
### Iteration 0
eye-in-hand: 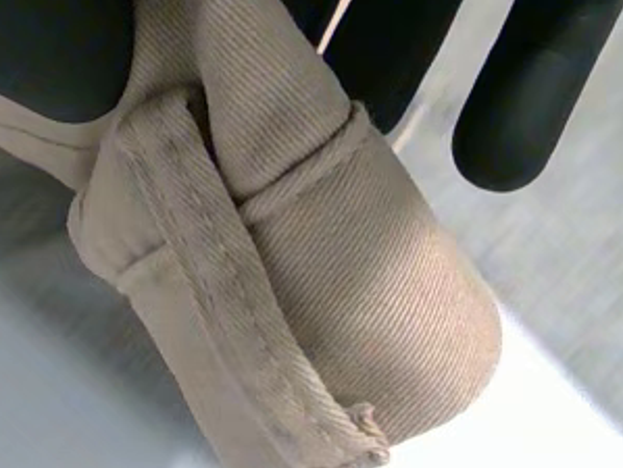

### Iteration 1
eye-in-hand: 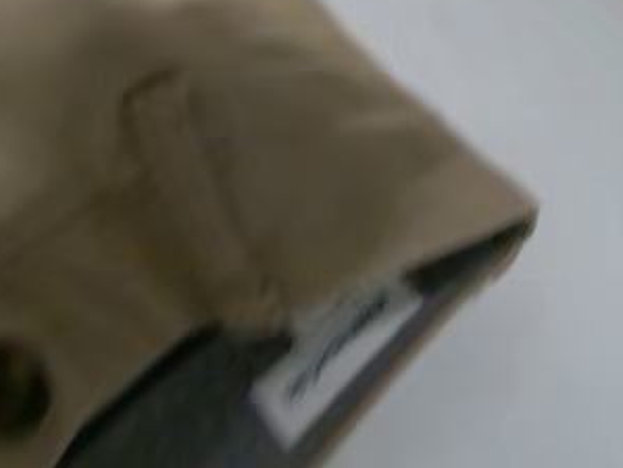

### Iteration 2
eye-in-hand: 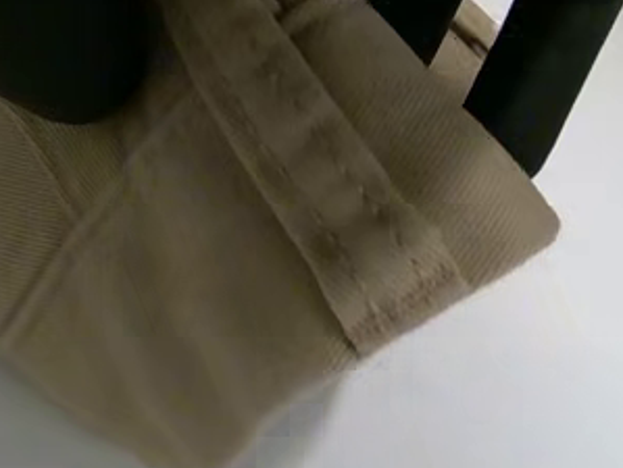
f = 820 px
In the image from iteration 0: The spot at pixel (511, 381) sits 52.3 cm from the camera.
